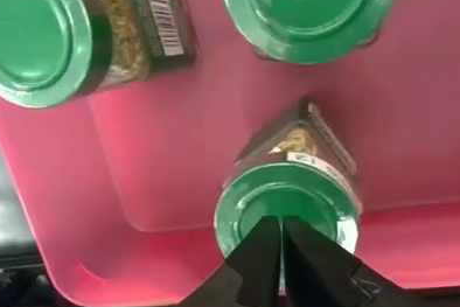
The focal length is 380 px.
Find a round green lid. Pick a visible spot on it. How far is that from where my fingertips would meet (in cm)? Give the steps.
Where the fingertips would meet: pixel (281, 231), depth ≈ 11.0 cm
Round green lid: pixel (283, 189), depth ≈ 11.3 cm
Ahead = object depth - fingertip depth = 11.3 - 11.0 = 0.3 cm
Right of the fingertips ≈ 0.1 cm
Down from the fingertips ≈ -1.2 cm
Distance = √(ahead² + right² + down²) = √(0.3² + 0.1² + (-1.2)²) = 1.2 cm
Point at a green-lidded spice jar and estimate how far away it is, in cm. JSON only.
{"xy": [75, 30], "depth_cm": 11.2}
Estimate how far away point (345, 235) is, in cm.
11.4
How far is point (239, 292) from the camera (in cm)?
6.3
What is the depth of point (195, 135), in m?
0.23
